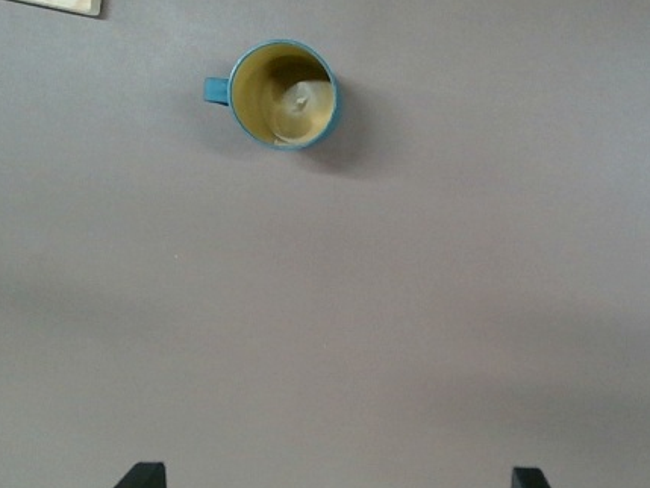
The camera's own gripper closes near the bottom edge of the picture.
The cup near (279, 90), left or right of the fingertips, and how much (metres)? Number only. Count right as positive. -0.080
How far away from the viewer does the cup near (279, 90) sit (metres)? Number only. 0.534
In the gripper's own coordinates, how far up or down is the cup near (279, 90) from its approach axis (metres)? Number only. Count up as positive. 0.176
